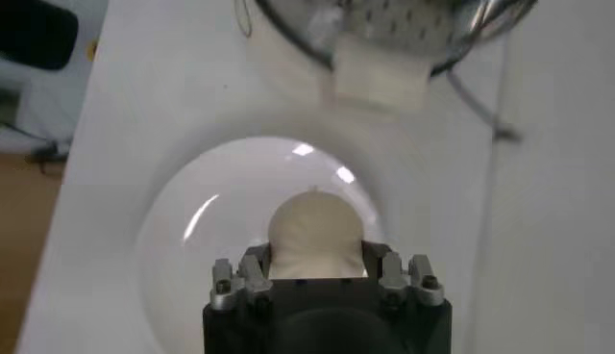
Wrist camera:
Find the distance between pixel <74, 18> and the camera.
Roughly 837 millimeters from the viewpoint.
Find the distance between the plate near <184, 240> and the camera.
Roughly 392 millimeters from the viewpoint.
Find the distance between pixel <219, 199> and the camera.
Roughly 406 millimeters from the viewpoint.
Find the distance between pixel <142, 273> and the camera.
Roughly 365 millimeters from the viewpoint.
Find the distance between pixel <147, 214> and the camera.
Roughly 393 millimeters from the viewpoint.
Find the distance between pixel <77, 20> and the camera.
Roughly 841 millimeters from the viewpoint.
